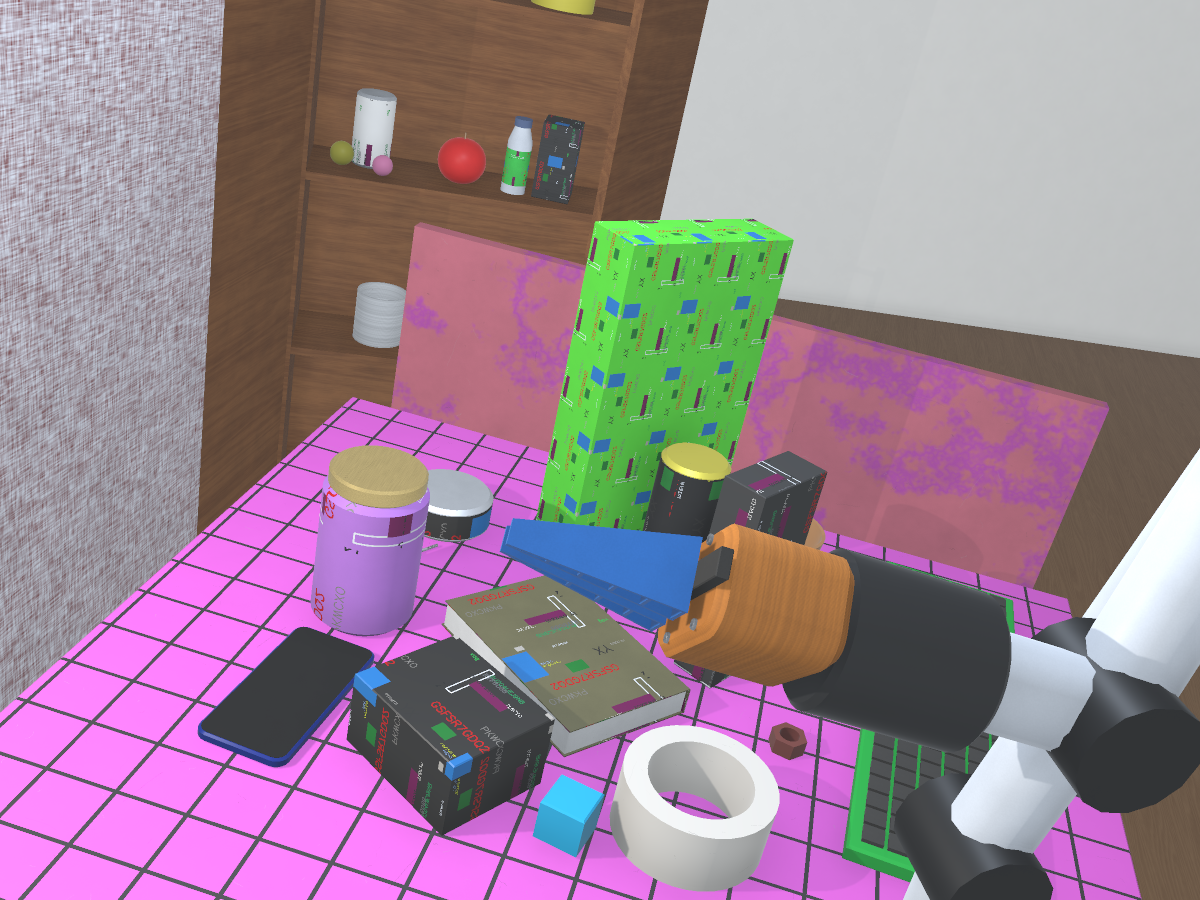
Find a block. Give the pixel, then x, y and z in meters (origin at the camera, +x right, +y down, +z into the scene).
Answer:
(568,815), at (-0.021, 0.242, 0.796)

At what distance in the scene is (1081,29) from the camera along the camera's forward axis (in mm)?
3684

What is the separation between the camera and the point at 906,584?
514 millimetres

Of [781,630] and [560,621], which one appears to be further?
[560,621]

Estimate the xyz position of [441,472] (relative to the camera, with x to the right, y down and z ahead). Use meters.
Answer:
(-0.154, 0.022, 1.167)

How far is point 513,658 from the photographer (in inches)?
37.26

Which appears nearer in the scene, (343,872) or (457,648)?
(343,872)

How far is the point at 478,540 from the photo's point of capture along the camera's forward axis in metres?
1.14

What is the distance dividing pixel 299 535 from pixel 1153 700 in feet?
2.51

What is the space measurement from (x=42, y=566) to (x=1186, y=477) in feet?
3.37

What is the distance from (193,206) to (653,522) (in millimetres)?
597

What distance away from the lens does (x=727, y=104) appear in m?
3.64

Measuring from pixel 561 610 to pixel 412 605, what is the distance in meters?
0.12

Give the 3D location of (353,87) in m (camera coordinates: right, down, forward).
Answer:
(-0.427, -0.628, 2.082)

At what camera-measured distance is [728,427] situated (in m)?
1.18

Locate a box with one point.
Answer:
(658, 358)

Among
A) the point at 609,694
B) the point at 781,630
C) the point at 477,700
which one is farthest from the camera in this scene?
the point at 609,694

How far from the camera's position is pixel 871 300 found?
13.187 feet

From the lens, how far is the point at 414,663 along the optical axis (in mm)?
859
